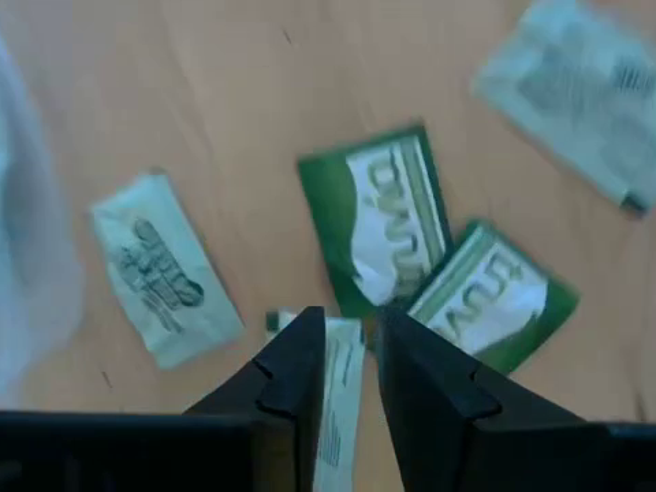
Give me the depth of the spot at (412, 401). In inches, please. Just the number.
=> 3.0
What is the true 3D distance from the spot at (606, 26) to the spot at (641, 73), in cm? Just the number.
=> 1.6
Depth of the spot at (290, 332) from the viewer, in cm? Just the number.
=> 8.6
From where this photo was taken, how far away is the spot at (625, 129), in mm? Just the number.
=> 129
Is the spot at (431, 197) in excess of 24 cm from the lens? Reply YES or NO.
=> NO
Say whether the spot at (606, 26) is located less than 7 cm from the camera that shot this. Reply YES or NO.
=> NO
